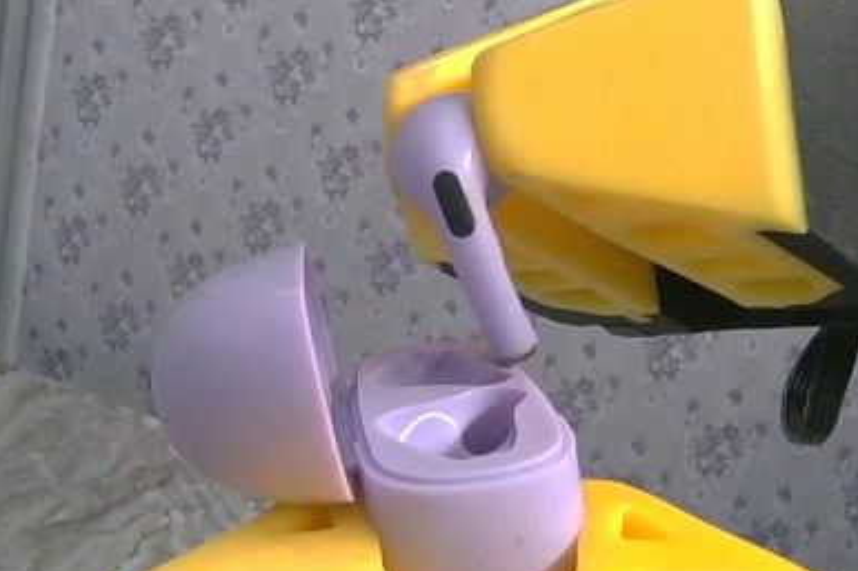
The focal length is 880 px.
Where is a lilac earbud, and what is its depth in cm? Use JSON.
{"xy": [441, 176], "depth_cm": 10.3}
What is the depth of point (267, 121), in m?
0.718
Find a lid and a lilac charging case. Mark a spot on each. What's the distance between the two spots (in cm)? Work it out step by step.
Lid: at (243, 365), depth ≈ 8.3 cm
Lilac charging case: at (347, 443), depth ≈ 8.8 cm
Difference across the image ≈ 1.3 cm
Depth difference = 8.8 - 8.3 = 0.5 cm
Total distance = √(difference across the image² + depth difference²) = √(1.3² + 0.5²) = 1.4 cm
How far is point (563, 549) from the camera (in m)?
0.083
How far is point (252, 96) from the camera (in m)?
0.717
